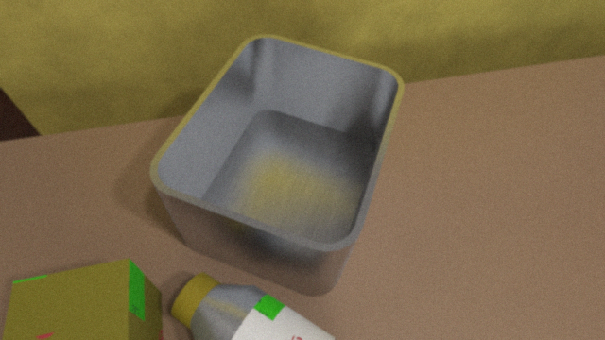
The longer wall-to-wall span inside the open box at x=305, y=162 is 14.3 cm.
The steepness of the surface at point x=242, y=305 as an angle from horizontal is 19 deg.
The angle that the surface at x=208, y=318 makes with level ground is 35 deg.
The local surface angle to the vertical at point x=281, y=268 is 0 deg.
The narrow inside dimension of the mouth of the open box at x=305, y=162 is 11.5 cm.
